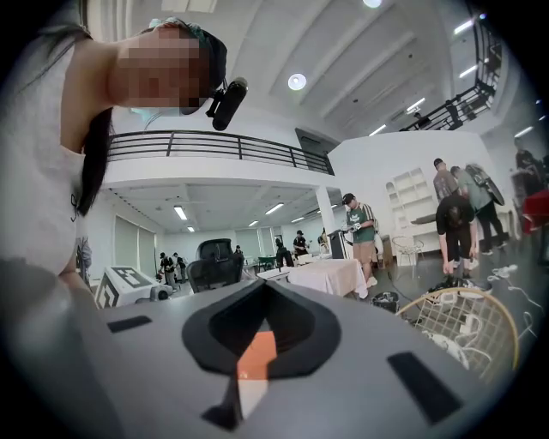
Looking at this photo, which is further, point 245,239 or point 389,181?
point 245,239

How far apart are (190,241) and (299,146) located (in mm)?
5373

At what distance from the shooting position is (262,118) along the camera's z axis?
333.3 cm

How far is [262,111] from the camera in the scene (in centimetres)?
337.0

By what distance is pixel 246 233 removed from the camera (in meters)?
5.587

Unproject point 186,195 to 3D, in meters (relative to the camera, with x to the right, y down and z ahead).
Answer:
(-1.930, -0.555, 2.680)

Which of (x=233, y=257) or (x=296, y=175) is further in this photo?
(x=296, y=175)

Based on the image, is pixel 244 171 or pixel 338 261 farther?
pixel 244 171

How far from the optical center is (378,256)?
2.141 m

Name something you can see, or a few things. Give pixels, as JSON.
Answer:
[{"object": "orange box", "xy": [255, 357]}]

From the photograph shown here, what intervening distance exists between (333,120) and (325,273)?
5922 mm

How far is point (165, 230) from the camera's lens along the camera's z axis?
175.35 inches

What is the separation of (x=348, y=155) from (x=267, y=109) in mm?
2879

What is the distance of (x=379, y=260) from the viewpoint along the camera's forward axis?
2.118m

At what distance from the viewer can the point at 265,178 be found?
104.34 inches

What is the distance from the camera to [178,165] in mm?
1999

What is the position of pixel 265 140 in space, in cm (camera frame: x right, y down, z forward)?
(-11.9, -210.1, 314.0)

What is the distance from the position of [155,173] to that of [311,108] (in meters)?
5.384
